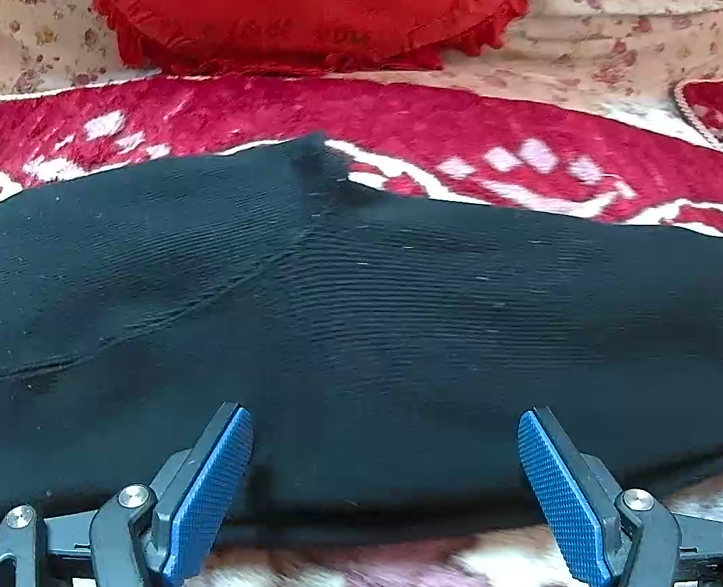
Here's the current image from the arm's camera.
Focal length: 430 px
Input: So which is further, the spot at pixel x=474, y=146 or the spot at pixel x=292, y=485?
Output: spot at pixel x=474, y=146
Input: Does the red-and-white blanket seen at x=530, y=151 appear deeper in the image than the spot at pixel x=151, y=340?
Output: yes
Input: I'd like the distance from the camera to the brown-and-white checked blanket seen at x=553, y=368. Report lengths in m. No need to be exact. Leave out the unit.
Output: no brown-and-white checked blanket in view
